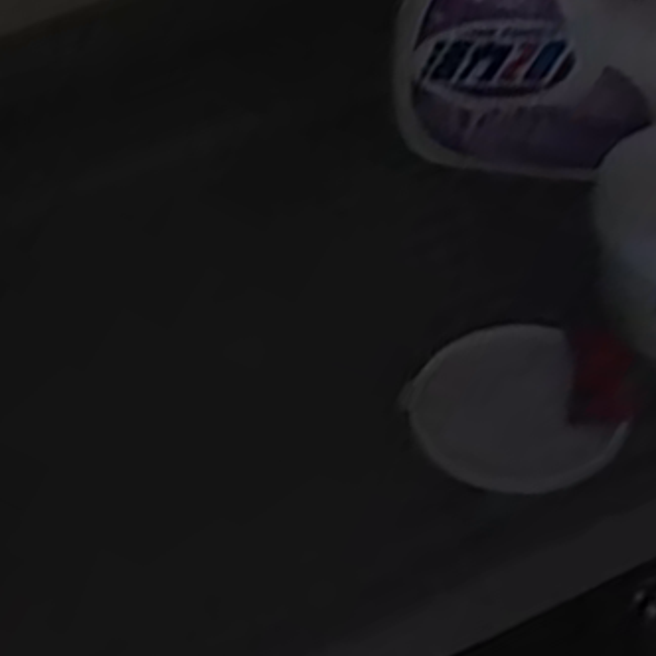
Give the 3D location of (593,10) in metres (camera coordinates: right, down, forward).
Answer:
(0.166, -0.199, 0.902)

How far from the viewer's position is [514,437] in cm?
79.9

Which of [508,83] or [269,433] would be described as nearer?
[269,433]

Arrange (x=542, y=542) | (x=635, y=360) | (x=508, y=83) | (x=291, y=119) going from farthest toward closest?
(x=291, y=119)
(x=508, y=83)
(x=635, y=360)
(x=542, y=542)

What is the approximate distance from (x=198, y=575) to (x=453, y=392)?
0.183m

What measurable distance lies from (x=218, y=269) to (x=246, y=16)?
380 mm

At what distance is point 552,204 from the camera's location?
3.123 feet

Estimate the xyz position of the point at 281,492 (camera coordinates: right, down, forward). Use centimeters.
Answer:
(-2.6, 9.2, 77.7)

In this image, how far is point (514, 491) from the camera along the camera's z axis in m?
0.782

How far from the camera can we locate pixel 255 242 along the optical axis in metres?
0.862

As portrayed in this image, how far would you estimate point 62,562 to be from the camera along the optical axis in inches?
32.12

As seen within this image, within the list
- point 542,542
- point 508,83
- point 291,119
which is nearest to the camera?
point 542,542

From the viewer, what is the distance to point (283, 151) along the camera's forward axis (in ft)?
3.185

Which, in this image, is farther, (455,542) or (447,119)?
(447,119)

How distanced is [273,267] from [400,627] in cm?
23.8

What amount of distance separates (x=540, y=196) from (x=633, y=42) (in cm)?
11.5

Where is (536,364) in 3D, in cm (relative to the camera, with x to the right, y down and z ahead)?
(12.3, 2.2, 84.5)

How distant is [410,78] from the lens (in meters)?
0.950

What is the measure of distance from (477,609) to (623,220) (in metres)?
0.235

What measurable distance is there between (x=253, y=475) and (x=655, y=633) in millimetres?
280

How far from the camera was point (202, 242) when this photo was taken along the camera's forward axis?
85.0 centimetres

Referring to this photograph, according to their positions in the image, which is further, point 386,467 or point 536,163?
point 536,163

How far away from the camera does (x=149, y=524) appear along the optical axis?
808 millimetres
